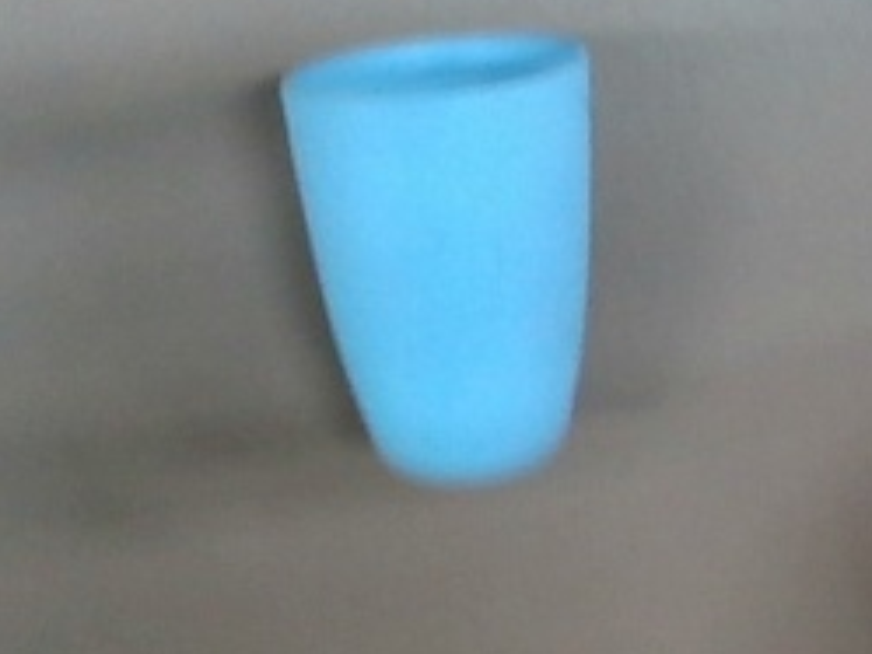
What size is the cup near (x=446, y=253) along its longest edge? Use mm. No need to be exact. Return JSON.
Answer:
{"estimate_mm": 122}
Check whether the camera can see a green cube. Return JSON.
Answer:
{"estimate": false}
